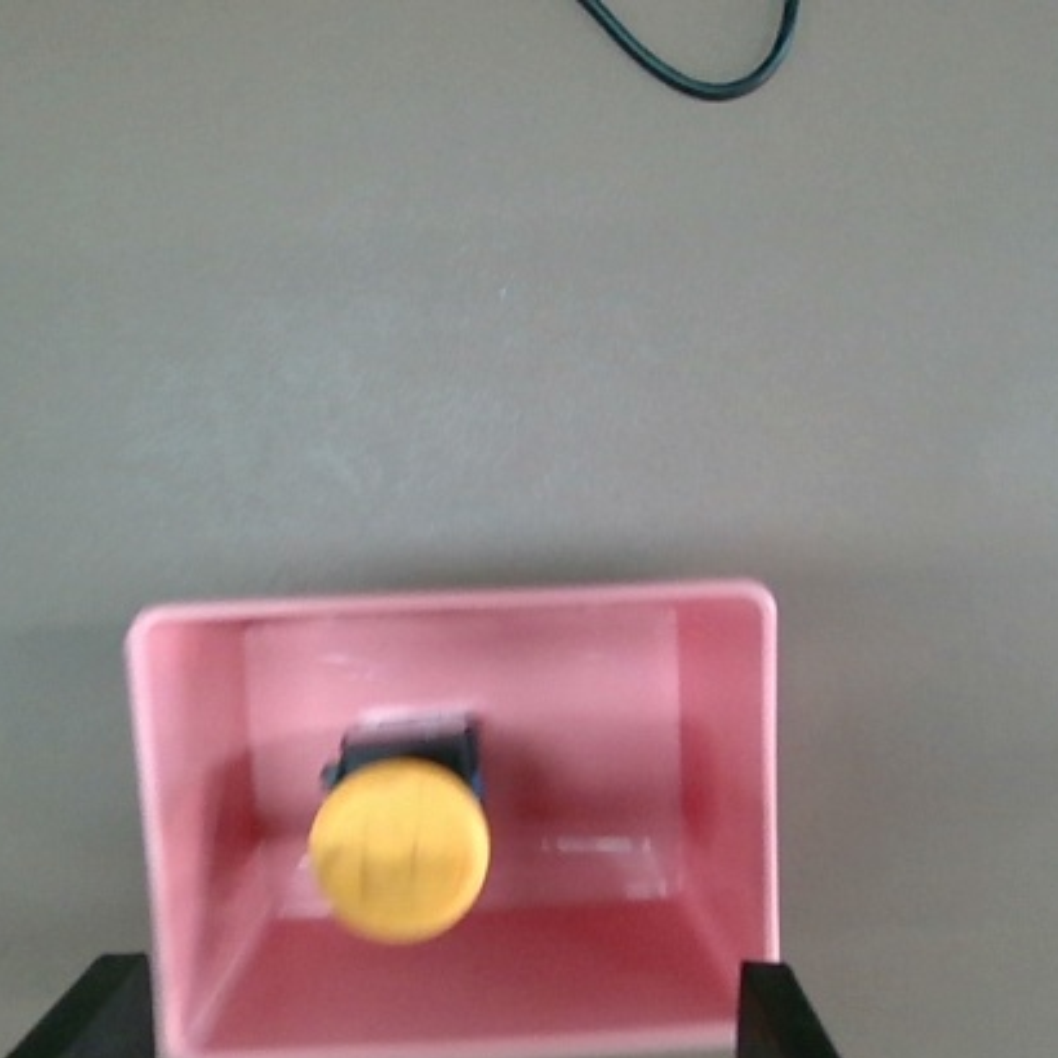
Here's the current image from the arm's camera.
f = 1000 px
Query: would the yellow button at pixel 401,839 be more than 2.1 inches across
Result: no
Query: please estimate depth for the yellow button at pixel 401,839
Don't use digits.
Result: eight inches
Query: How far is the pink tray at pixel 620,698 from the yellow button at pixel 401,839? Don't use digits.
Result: four inches
